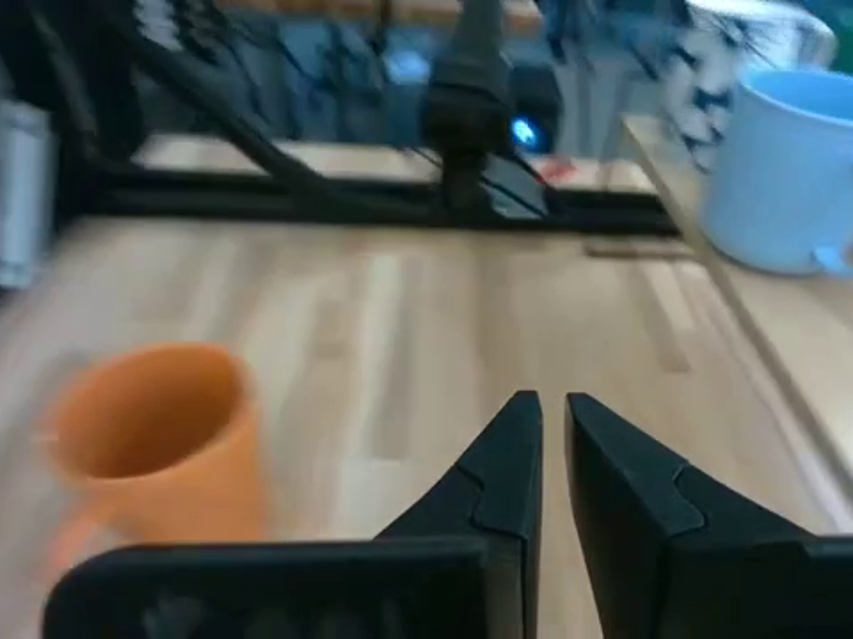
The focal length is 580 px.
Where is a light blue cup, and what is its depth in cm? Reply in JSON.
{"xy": [820, 130], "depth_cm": 25.7}
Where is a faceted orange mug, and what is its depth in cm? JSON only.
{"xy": [151, 432], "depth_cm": 30.3}
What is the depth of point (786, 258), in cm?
30.0
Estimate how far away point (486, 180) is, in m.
0.595
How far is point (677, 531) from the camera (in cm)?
6.0
